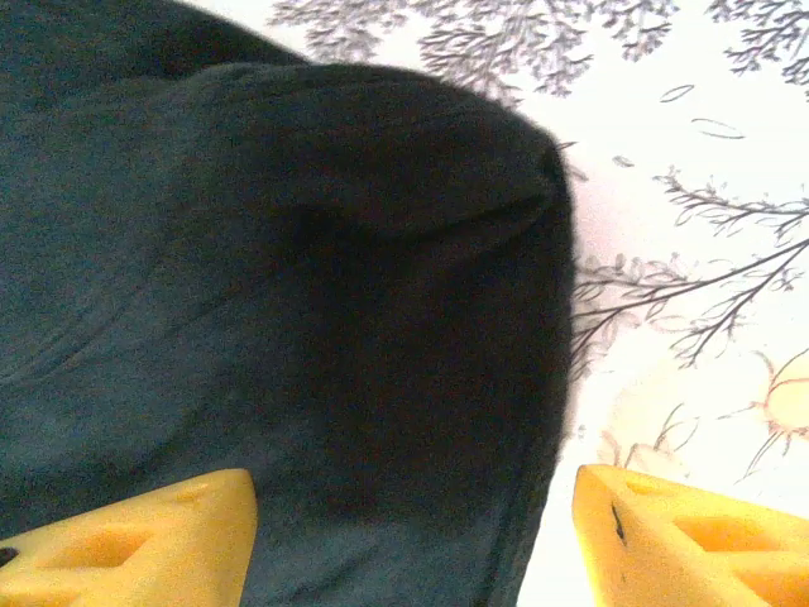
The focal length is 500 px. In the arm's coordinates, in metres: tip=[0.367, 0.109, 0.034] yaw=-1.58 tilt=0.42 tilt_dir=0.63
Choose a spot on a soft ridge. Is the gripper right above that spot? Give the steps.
Soft ridge: pixel (417, 166)
Spot straight below the gripper: (428, 464)
Error right in the picture ~ 0.000 m
Error up in the picture ~ 0.061 m
Picture right, in the arm's axes = (cos(yaw), sin(yaw)) = (cos(-1.58), sin(-1.58)) = (-0.009, -1.000)
Picture up, in the arm's axes = (-sin(yaw), cos(yaw)) = (1.000, -0.009)
Move = error right * picture right + error up * picture up = 0.000 * (-0.009, -1.000) + 0.061 * (1.000, -0.009) = (0.061, -0.001) m
Target = tip + move = (0.367, 0.109) + (0.061, -0.001) = (0.428, 0.108) m
Distance to move = sqrt(0.061**2 + (-0.001)**2) = 0.061 m
Lined up (within 0.02 m)? 0.061 >= 0.02, so no
